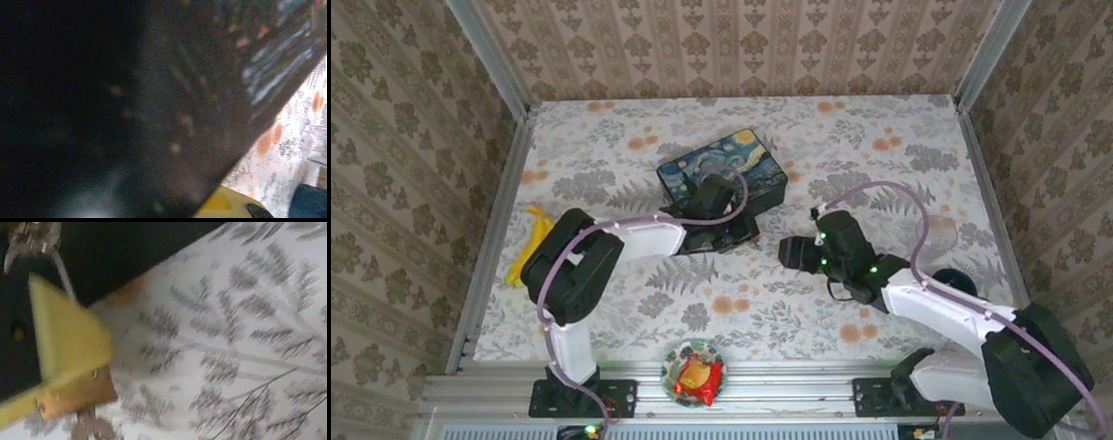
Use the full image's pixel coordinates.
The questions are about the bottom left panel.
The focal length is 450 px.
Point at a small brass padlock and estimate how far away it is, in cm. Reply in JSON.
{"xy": [76, 393], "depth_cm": 17.0}
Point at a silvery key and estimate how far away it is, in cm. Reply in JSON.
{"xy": [96, 433], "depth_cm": 18.2}
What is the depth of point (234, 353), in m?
0.194
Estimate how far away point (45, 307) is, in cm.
14.6
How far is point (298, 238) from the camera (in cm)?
19.4
